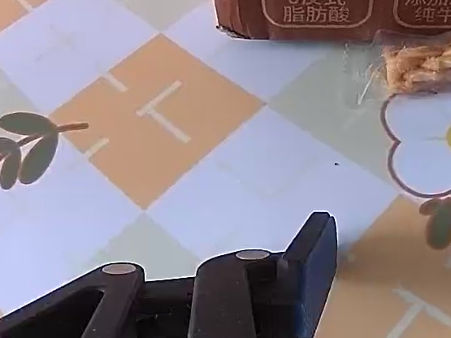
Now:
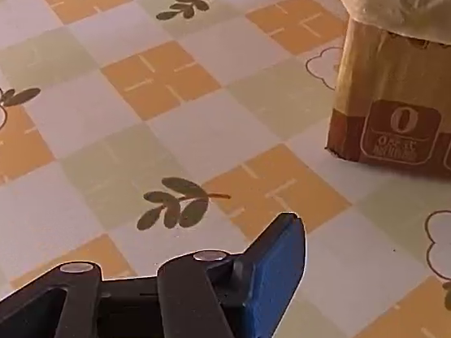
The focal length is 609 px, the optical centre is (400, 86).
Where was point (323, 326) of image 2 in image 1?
hidden
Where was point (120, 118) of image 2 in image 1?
out of view
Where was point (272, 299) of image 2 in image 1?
on the gripper
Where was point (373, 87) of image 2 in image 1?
out of view
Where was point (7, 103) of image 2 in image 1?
out of view
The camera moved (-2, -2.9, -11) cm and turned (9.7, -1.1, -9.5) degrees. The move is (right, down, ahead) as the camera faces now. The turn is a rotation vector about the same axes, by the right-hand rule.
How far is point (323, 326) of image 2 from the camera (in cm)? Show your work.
Match in image 1: hidden, so can't triangulate
Estimated depth ≈ 25.3 cm
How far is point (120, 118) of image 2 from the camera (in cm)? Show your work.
Match in image 1: out of view, so can't triangulate
Estimated depth ≈ 31.4 cm
